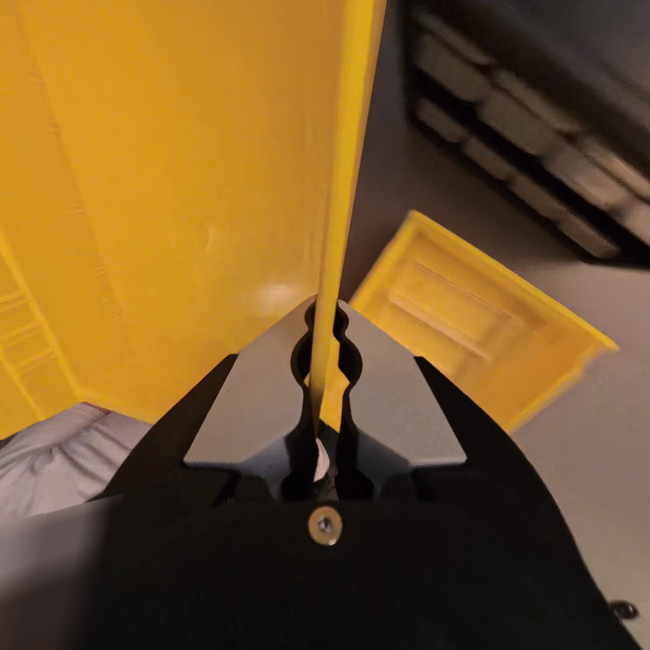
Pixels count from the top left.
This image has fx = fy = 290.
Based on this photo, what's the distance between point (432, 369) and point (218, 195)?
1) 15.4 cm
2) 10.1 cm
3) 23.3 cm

1

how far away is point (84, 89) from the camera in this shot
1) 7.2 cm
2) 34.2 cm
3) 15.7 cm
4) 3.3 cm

3

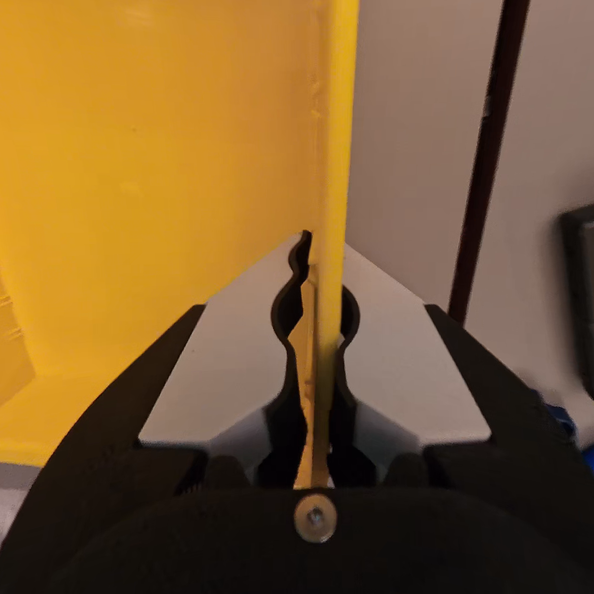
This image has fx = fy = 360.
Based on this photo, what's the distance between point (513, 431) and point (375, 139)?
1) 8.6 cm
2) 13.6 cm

2

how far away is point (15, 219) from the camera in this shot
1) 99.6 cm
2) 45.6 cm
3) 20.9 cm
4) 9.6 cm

3

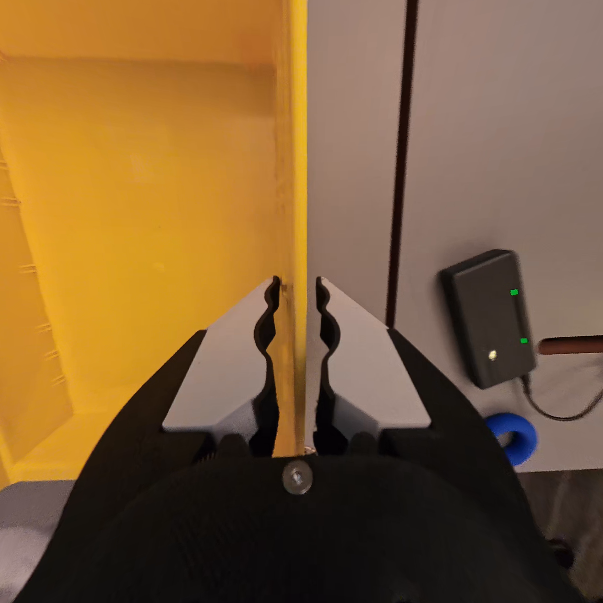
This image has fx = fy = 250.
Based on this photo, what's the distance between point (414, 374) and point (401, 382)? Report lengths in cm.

0.6 cm

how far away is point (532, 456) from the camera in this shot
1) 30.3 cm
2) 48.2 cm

1

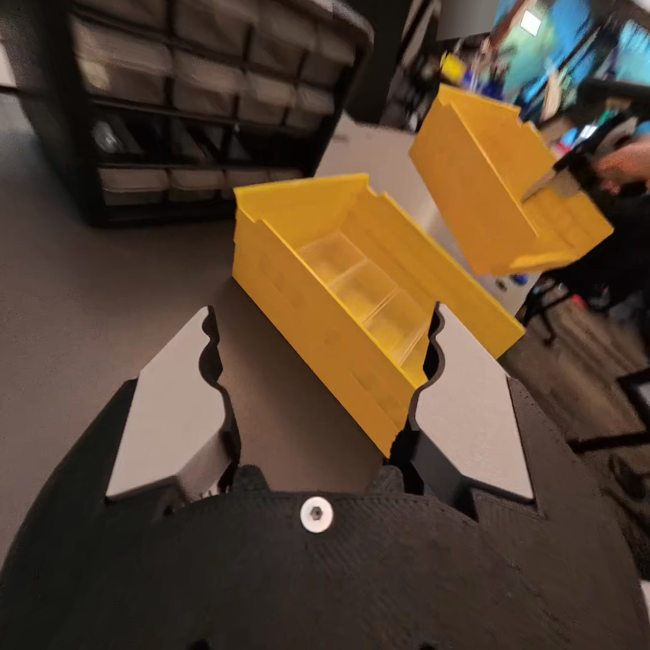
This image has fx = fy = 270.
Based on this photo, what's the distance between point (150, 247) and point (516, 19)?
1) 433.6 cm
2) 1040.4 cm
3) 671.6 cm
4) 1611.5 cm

3

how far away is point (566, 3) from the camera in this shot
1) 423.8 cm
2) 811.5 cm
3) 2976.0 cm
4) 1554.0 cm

1

